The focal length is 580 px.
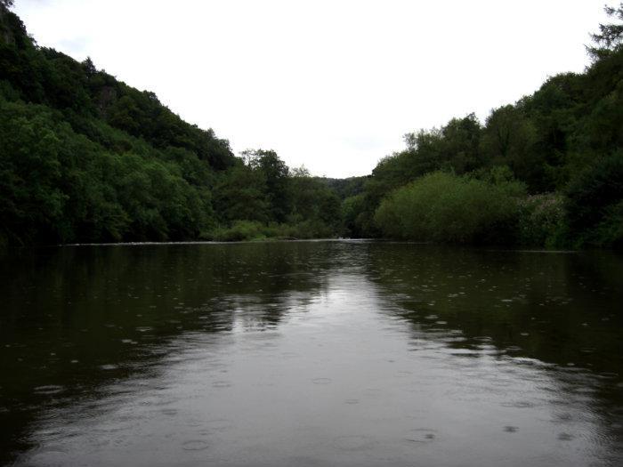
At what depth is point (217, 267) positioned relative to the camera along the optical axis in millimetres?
27188

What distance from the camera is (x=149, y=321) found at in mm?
11383

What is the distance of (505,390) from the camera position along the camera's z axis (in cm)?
666

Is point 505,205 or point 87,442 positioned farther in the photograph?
point 505,205

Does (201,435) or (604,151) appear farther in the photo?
(604,151)

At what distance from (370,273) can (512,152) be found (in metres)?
56.4

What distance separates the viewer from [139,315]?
39.8 feet

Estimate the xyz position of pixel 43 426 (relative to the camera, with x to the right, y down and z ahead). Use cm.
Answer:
(-246, 177, 537)

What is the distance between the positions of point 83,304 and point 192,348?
595cm

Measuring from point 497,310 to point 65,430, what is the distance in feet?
32.0

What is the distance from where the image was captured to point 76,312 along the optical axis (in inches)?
489

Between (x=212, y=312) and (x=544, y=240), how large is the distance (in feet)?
153

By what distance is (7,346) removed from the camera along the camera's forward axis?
29.4ft

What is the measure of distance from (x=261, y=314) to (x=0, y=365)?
5467 mm

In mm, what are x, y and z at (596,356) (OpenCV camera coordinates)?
(4100, 1765, 8406)

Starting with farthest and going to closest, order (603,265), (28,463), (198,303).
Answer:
1. (603,265)
2. (198,303)
3. (28,463)

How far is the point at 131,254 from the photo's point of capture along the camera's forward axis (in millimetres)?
38906

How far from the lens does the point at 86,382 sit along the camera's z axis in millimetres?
6977

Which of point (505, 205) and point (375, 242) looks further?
point (375, 242)

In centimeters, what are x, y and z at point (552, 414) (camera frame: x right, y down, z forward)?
(237, 178, 575)

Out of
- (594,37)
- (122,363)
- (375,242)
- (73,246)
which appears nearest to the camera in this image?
(122,363)

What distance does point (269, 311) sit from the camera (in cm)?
1272

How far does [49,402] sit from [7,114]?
5945 cm
